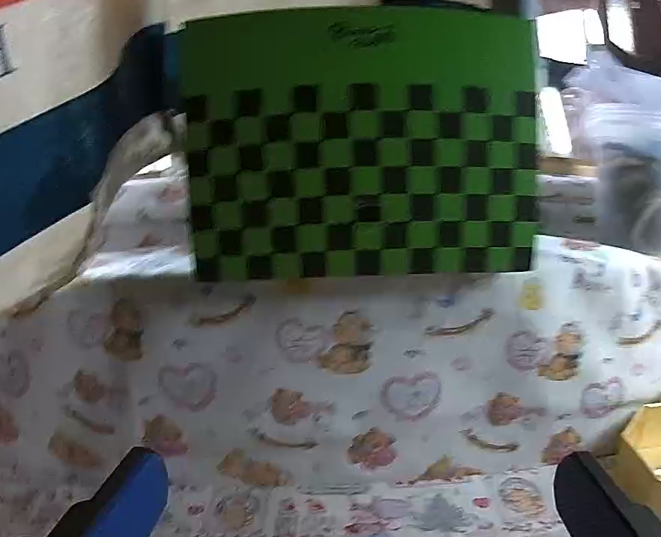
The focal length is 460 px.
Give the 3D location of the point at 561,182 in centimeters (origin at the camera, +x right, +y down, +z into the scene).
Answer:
(19.2, -7.7, 34.9)

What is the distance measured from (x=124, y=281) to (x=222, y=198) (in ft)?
0.28

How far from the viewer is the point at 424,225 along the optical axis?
0.21m

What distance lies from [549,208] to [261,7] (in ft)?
0.89

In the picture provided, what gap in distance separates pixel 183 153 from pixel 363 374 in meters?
0.15

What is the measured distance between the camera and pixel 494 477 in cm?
26.0

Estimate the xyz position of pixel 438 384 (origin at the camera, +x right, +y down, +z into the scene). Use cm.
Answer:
(6.3, 6.7, 25.7)

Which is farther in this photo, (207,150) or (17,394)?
(17,394)

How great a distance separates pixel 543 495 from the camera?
0.24 meters

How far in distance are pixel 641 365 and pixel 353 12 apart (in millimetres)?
278

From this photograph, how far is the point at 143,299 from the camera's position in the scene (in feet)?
0.81

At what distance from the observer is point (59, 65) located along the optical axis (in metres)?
0.22

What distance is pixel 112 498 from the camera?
0.08m

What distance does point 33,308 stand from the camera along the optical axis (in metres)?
0.24

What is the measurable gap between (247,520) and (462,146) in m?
0.23

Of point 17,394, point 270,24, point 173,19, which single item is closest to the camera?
point 270,24

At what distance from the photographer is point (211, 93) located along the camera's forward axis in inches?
7.85

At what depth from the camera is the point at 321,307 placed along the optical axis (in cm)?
24.6

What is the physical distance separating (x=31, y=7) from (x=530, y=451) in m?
0.42

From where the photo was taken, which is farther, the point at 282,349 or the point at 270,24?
the point at 282,349

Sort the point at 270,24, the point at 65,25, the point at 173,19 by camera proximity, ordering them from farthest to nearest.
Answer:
the point at 173,19, the point at 65,25, the point at 270,24

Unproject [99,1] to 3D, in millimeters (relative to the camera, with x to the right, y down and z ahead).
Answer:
(-140, -164, 218)

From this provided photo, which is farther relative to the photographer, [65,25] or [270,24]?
[65,25]
